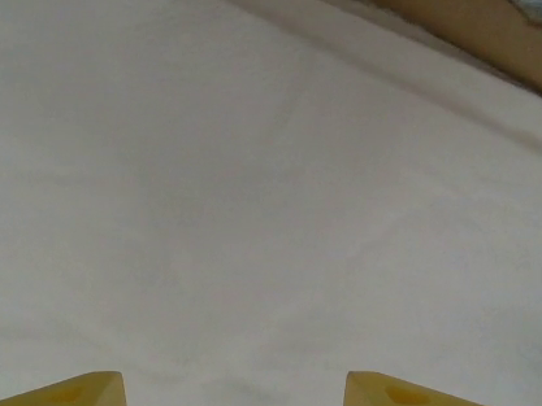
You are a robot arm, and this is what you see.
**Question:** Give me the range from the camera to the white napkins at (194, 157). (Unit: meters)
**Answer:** 0.12 meters

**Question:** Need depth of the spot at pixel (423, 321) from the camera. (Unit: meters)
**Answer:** 0.14 meters

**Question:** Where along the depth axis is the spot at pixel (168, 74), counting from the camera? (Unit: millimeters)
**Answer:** 108 millimeters

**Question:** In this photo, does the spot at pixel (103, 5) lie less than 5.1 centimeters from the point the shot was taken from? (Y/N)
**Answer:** N

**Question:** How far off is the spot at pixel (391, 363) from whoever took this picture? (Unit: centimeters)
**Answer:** 14 centimeters

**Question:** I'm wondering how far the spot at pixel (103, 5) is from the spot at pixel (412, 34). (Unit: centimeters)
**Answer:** 7 centimeters

